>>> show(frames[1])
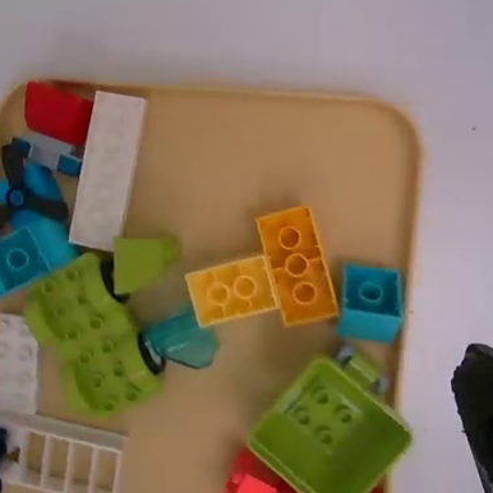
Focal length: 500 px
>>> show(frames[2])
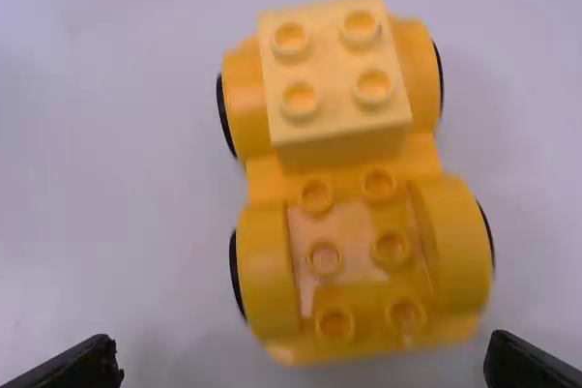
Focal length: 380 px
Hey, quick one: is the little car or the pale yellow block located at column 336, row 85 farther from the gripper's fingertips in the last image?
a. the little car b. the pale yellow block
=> b
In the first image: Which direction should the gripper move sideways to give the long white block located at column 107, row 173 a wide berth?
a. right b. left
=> a
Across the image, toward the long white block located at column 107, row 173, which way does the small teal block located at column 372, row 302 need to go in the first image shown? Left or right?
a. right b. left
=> b
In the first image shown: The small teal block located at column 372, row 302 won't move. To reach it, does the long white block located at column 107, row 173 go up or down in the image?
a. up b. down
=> b
